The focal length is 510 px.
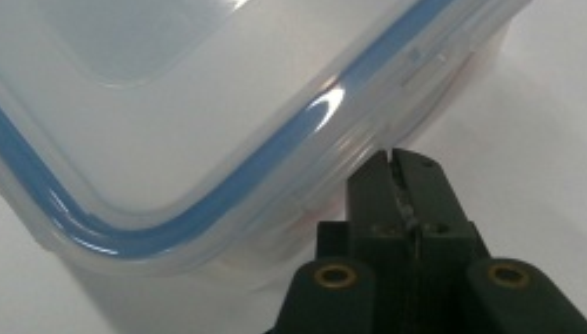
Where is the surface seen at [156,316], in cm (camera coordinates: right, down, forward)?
(-3.8, 4.2, 14.8)

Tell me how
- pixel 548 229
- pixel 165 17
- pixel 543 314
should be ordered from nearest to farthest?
pixel 543 314 → pixel 548 229 → pixel 165 17

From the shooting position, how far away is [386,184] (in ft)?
0.312

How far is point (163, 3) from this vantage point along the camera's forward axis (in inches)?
7.42

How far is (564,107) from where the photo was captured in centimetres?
14.7

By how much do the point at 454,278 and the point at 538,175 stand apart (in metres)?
0.083

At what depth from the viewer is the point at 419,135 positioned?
15.3cm

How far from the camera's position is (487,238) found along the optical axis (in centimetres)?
13.8

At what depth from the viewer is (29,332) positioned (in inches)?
6.04

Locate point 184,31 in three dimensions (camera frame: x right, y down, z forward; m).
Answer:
(-0.037, -0.047, 0.183)

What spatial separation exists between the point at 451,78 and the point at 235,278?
0.291 feet

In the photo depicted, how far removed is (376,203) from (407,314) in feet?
0.065

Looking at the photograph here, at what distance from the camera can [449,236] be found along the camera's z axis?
0.076 metres

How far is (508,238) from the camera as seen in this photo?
13.7 cm

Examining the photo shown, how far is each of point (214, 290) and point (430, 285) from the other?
86 millimetres

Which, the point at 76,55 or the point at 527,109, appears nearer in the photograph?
the point at 527,109

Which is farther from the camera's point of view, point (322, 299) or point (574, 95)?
point (574, 95)

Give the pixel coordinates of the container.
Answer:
(205, 59)
